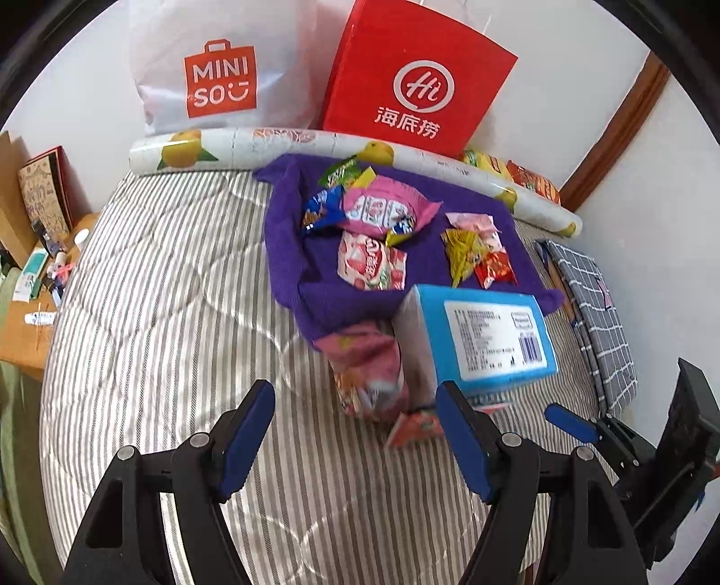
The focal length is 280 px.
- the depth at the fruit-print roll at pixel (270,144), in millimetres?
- The fruit-print roll at pixel (270,144) sits about 274 millimetres away.
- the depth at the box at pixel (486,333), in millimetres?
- The box at pixel (486,333) sits about 205 millimetres away.
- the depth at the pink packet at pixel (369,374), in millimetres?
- The pink packet at pixel (369,374) sits about 173 millimetres away.
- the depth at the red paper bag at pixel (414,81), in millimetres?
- The red paper bag at pixel (414,81) sits about 259 millimetres away.
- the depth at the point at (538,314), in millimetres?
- The point at (538,314) sits about 242 millimetres away.
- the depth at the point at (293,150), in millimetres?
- The point at (293,150) sits about 286 millimetres away.
